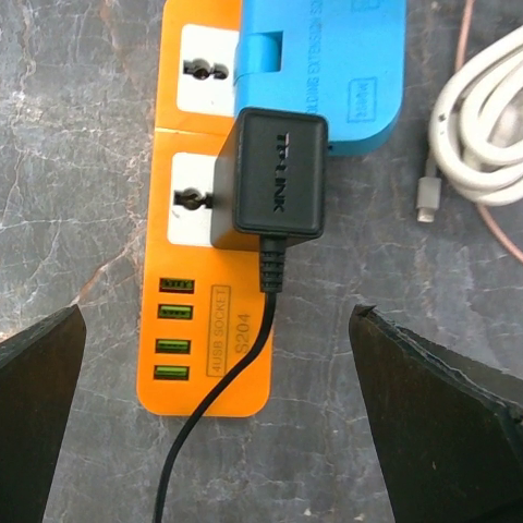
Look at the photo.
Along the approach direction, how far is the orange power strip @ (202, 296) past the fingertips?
Looks like 1.6 centimetres.

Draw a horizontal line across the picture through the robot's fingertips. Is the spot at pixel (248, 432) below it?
Yes.

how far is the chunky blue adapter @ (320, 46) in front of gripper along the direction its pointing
I'd say 7.3 centimetres.

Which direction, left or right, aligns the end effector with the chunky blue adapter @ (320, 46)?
From what I can see, right.

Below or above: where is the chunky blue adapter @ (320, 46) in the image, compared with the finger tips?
In the image, the chunky blue adapter @ (320, 46) is above the finger tips.

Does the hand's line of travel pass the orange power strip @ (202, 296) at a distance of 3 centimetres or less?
Yes.

